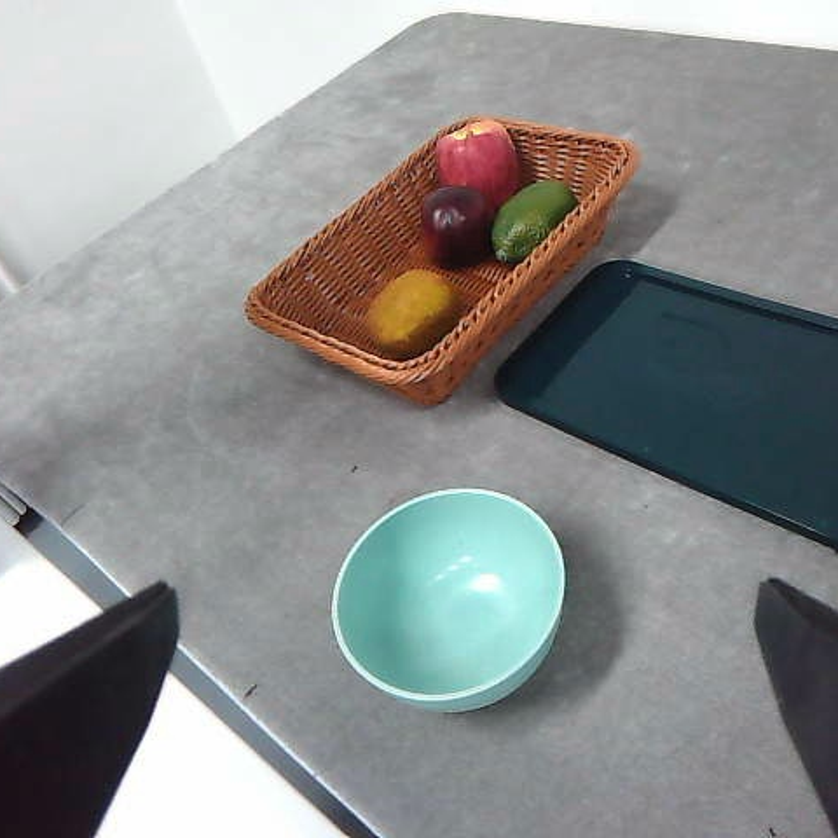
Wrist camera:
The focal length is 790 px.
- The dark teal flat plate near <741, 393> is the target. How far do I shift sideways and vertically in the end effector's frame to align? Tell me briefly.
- It's 0.175 metres to the right and 0.096 metres down.
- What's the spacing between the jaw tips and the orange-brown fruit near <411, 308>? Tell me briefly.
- Close to 0.443 metres.
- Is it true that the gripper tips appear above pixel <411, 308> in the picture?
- No.
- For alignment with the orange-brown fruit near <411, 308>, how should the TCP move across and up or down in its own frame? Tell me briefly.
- It's 0.039 metres to the left and 0.056 metres down.
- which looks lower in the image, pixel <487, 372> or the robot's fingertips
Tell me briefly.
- In the image, the robot's fingertips appear lower than pixel <487, 372>.
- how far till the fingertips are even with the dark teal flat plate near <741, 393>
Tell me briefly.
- 0.369 metres ahead.
